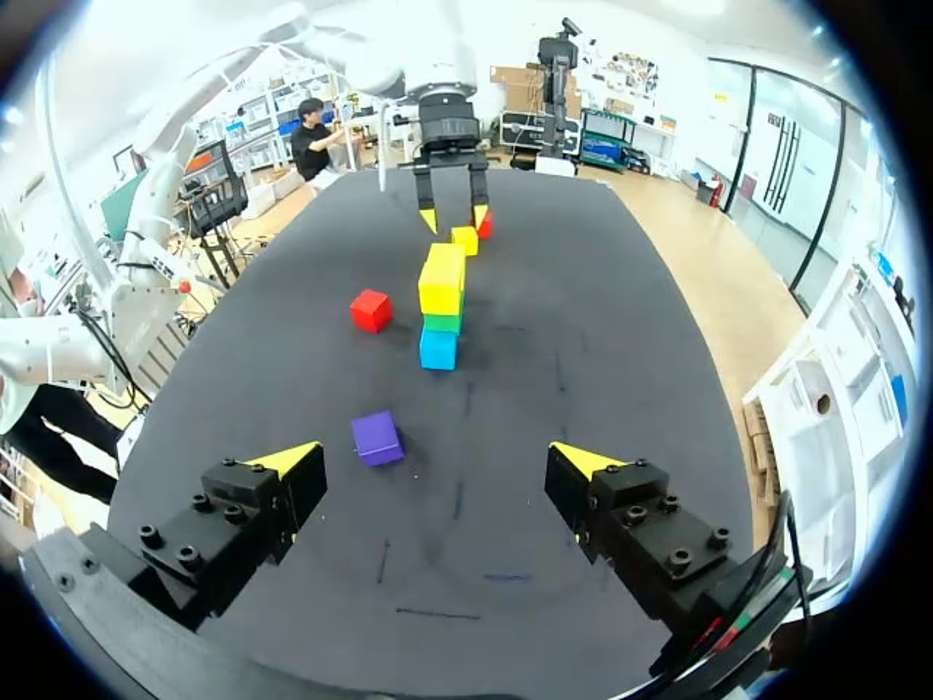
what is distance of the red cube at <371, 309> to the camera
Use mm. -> Approximately 298 mm
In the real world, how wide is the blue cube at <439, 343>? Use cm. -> Approximately 3.1 cm
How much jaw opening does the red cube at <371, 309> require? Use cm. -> Approximately 4.3 cm
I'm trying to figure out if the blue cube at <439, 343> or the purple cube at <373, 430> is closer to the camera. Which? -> The purple cube
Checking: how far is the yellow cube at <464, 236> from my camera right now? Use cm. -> Approximately 39.0 cm
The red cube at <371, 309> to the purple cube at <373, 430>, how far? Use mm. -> Approximately 131 mm
